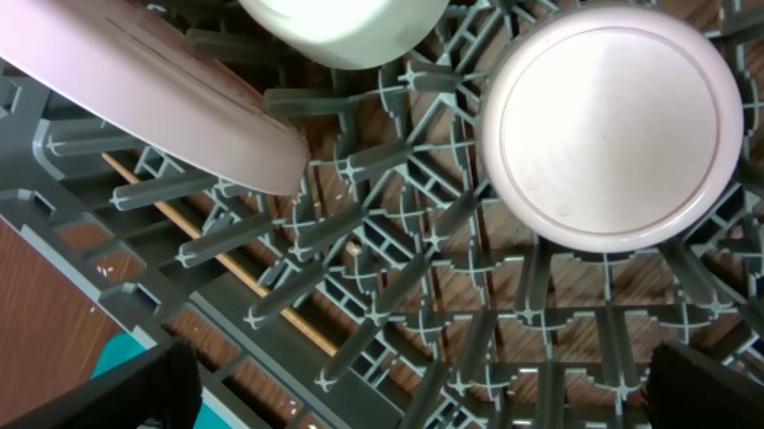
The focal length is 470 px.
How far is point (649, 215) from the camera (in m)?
0.186
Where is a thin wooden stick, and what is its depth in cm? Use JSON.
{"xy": [172, 214], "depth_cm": 34.7}
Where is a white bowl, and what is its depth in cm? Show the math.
Location: (611, 127)
Endpoints: (556, 17), (666, 237)
Size in the image = √((666 - 556)² + (237 - 17)²) = 246 px
True size ≈ 9.6 cm
Depth = focal length · true size / size in the image = 470 · 9.6 / 246 = 18.3 cm
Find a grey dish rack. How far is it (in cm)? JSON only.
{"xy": [37, 170], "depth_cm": 31.2}
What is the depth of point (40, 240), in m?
0.279
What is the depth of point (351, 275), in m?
0.322
